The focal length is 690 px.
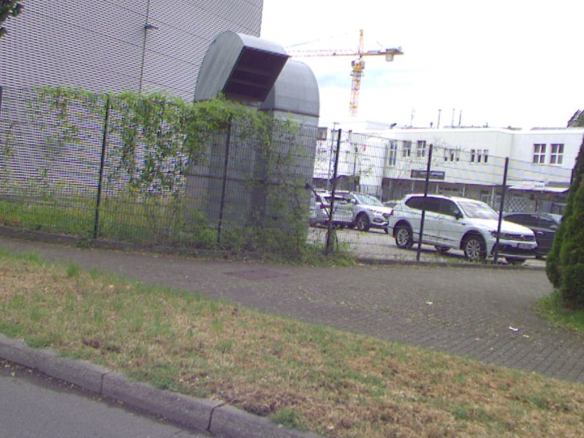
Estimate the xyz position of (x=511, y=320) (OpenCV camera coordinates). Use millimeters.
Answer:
(3179, 1415, 10121)

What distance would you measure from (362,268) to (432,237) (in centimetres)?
592

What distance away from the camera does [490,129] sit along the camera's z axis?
79.3 m

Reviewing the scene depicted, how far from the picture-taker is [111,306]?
24.1ft

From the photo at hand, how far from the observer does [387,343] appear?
7.00m

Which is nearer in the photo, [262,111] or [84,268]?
[84,268]

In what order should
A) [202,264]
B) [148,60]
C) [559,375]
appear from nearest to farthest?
[559,375] → [202,264] → [148,60]

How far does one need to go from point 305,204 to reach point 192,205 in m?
2.50

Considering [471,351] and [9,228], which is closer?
[471,351]

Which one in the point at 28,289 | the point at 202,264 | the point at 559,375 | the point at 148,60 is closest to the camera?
the point at 559,375

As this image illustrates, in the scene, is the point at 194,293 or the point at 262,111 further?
the point at 262,111

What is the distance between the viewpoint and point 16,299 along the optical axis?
6.97 metres

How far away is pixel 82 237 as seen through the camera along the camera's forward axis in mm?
12629

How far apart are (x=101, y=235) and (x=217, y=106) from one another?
3156 mm

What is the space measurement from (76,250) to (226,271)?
284cm

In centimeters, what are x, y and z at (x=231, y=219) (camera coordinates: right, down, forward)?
(-125, 1, 1416)

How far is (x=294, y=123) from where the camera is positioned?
13489mm

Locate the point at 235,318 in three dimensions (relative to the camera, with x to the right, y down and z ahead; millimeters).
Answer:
(-600, 1015, 7334)

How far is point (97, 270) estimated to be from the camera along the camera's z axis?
33.8 feet

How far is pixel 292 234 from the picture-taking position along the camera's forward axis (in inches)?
545

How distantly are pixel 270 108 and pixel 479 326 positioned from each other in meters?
7.43

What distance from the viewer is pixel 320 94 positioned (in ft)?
50.2

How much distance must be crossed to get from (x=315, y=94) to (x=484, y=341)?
8.35 metres
